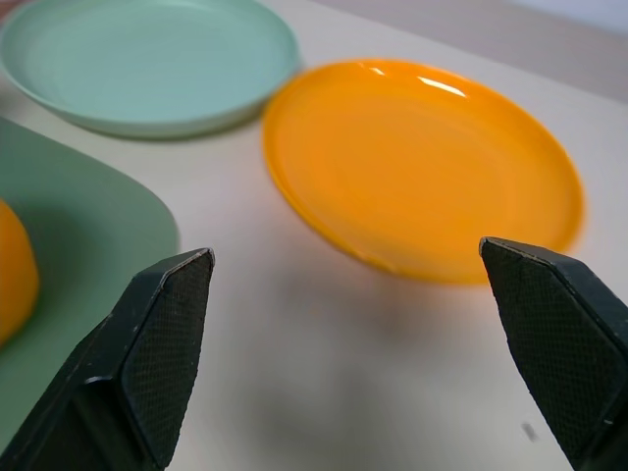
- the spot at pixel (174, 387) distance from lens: 7.3 centimetres
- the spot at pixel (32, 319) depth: 15.4 centimetres
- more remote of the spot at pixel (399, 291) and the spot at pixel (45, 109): the spot at pixel (45, 109)
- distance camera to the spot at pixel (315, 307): 18.1 centimetres
